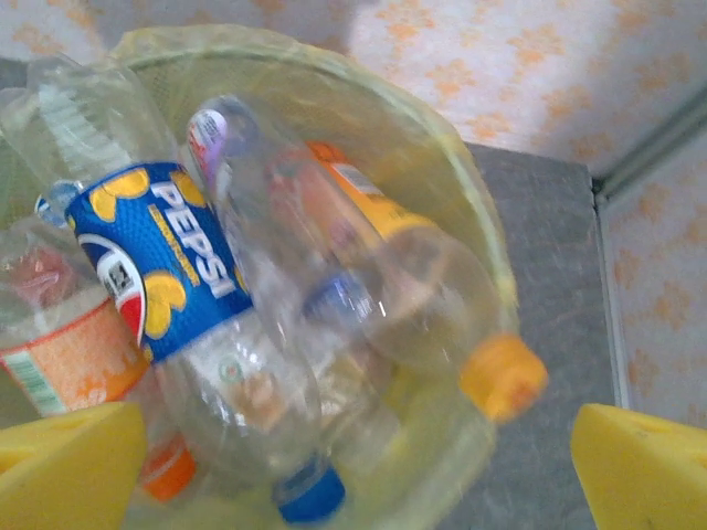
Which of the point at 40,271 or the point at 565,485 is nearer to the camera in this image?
the point at 40,271

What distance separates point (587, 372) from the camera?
49.2 centimetres

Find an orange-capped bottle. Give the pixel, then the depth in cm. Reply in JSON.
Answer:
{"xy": [420, 299], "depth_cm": 18.6}

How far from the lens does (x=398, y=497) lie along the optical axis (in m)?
0.169

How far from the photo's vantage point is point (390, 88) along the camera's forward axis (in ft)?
0.782

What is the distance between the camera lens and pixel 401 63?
0.493m

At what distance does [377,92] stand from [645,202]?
1.627 ft

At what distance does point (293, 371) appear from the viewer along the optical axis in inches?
7.45

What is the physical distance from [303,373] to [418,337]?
54mm

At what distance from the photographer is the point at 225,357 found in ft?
0.574

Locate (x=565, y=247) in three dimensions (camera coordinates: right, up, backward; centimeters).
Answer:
(26.7, 1.7, -55.3)

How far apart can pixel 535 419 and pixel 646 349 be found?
0.185 meters

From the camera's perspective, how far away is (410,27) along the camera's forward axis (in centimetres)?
45.0

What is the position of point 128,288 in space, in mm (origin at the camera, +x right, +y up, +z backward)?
(-93, -11, -174)

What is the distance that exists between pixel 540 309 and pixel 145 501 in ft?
1.478

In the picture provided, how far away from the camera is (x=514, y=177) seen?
585 millimetres

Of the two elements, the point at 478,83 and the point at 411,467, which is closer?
the point at 411,467

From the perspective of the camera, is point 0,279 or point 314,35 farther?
point 314,35
